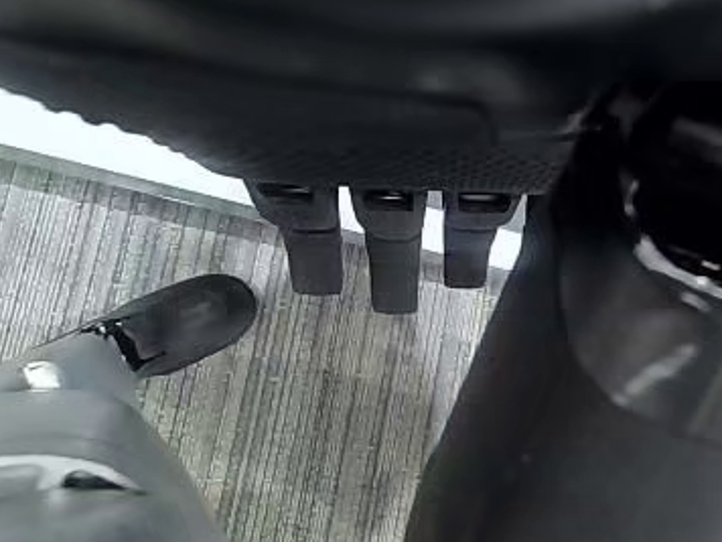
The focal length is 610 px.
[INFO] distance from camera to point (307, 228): 12.9 centimetres
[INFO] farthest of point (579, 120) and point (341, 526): Point (341, 526)
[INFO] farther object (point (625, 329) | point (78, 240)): Point (78, 240)
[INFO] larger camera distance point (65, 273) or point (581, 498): Point (65, 273)
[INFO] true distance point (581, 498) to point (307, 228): 8.2 centimetres
